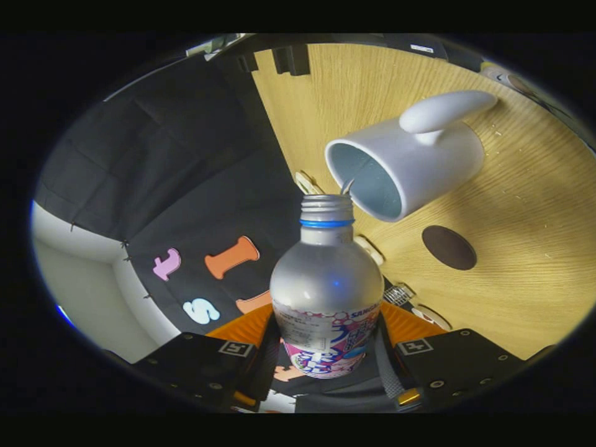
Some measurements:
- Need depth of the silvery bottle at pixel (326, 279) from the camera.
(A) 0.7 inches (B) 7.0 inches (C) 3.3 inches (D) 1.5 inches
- (C)
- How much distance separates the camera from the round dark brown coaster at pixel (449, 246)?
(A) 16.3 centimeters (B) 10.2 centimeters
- (A)
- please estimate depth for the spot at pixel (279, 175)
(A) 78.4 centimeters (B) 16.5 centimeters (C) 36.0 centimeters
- (A)
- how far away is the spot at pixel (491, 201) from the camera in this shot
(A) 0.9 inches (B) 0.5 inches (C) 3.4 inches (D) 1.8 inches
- (C)
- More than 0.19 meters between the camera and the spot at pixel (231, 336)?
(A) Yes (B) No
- (B)
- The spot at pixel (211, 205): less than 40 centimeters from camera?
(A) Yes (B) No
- (B)
